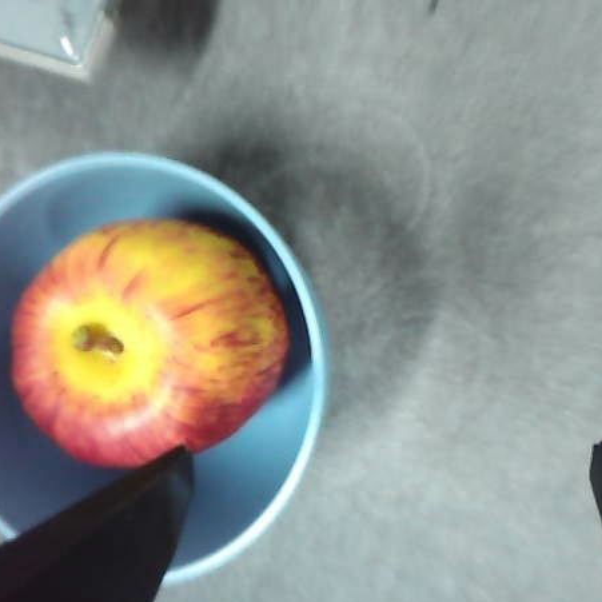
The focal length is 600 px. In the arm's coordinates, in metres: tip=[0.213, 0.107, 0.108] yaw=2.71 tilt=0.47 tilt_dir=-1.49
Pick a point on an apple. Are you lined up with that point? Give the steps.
Apple: pixel (150, 333)
Spot straight below the gripper: (453, 413)
Offset right in the picture ≈ -0.069 m
Offset up in the picture ≈ 0.026 m
Picture right, in the arm's axes = (cos(yaw), sin(yaw)) = (cos(2.71), sin(2.71)) = (-0.908, 0.418)
Picture up, in the arm's axes = (-sin(yaw), cos(yaw)) = (-0.418, -0.908)
Move = offset right · picture right + offset up · picture up = -0.069 · (-0.908, 0.418) + 0.026 · (-0.418, -0.908) = (0.052, -0.052) m
Goal = tip + move = (0.213, 0.107) + (0.052, -0.052) = (0.265, 0.055) m
Distance to move = √(0.052² + (-0.052)²) = 0.074 m
Lined up (within 0.02 m)? 0.074 ≥ 0.02, so no
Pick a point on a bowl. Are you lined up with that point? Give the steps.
Bowl: pixel (16, 474)
Spot straight below the gripper: (453, 413)
Offset right in the picture ≈ -0.127 m
Offset up in the picture ≈ -0.017 m
Picture right, in the arm's axes = (cos(yaw), sin(yaw)) = (cos(2.71), sin(2.71)) = (-0.908, 0.418)
Picture up, in the arm's axes = (-sin(yaw), cos(yaw)) = (-0.418, -0.908)
Move = offset right · picture right + offset up · picture up = -0.127 · (-0.908, 0.418) + (-0.017) · (-0.418, -0.908) = (0.122, -0.038) m
Goal = tip + move = (0.213, 0.107) + (0.122, -0.038) = (0.335, 0.069) m
Distance to move = √(0.122² + (-0.038)²) = 0.128 m
Lined up (within 0.02 m)? 0.128 ≥ 0.02, so no
